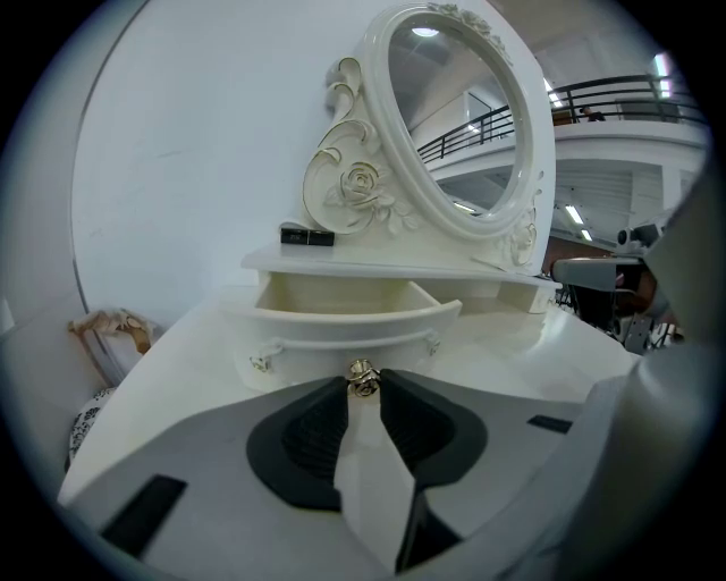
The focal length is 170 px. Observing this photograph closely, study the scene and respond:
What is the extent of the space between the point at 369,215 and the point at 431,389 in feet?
0.811

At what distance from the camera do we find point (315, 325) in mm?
98

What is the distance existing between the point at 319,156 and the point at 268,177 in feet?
0.271

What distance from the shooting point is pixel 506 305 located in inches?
14.06

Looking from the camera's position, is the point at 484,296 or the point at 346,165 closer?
the point at 346,165

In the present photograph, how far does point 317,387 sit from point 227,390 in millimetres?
103

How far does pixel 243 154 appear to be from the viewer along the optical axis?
188mm

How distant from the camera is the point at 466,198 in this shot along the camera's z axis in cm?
33.1

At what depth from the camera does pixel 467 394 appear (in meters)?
0.061

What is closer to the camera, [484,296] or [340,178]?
[340,178]

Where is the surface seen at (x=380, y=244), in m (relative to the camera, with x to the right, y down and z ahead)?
(0.031, -0.074, 0.282)

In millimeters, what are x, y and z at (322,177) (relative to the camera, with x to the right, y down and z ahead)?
(-56, -158, 216)

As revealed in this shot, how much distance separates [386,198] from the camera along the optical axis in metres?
0.255

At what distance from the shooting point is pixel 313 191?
22.0 centimetres

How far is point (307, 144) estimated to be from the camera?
0.662ft

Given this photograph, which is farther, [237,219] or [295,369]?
[237,219]

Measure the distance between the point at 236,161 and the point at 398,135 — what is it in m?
0.253

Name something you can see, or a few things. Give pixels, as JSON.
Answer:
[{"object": "small gold rose-shaped knob", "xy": [363, 378]}]
